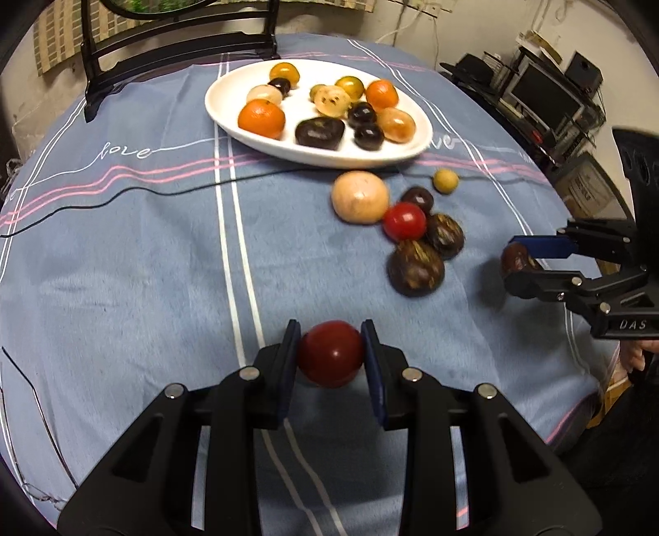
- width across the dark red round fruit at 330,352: 2.9 cm
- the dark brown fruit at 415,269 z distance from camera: 16.1 cm
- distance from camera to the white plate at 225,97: 22.6 cm
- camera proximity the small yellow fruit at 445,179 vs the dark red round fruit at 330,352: the dark red round fruit
